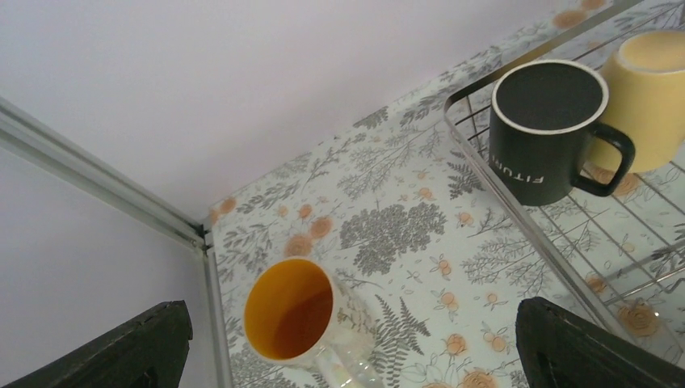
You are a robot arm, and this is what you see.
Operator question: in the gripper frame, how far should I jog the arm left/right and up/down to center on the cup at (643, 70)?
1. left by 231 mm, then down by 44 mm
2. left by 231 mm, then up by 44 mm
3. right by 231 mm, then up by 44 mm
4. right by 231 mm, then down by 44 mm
3
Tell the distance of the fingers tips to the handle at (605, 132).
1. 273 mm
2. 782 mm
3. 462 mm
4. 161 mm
1
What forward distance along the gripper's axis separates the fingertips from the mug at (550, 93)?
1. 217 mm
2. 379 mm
1
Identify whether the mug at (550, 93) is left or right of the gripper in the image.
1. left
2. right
2
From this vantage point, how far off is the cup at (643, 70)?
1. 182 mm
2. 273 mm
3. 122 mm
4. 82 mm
2
